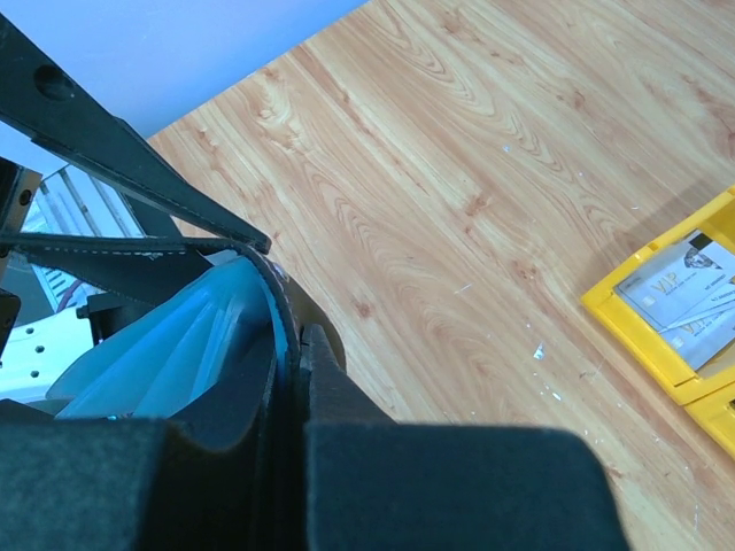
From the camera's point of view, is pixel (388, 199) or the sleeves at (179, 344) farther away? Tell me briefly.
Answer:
Pixel (388, 199) is further away.
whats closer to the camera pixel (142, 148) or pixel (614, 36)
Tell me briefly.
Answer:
It's pixel (142, 148).
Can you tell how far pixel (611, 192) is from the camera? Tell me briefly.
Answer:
0.55 m, roughly.
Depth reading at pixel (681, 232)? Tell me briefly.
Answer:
Depth: 0.45 m.
